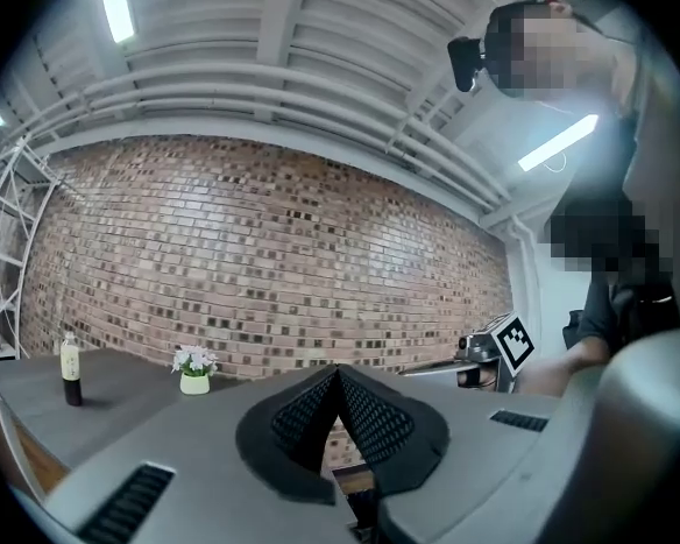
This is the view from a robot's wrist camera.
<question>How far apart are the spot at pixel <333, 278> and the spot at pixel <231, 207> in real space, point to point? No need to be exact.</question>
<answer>80 cm</answer>
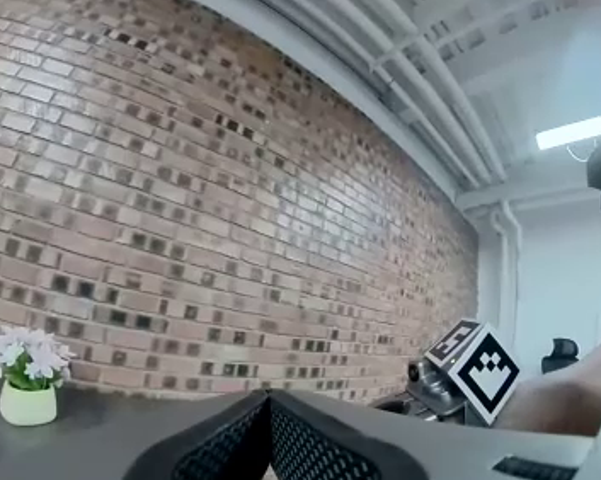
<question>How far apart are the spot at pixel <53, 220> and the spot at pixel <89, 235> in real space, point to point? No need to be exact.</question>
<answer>12 cm</answer>
